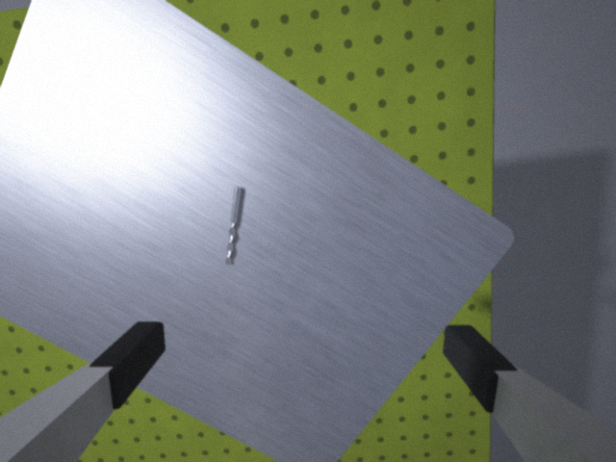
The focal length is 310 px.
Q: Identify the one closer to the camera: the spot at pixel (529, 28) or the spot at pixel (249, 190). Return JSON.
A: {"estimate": "spot at pixel (249, 190)"}
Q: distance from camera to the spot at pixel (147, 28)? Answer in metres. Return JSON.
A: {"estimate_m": 0.238}
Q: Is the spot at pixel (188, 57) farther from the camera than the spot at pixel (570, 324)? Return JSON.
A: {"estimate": false}
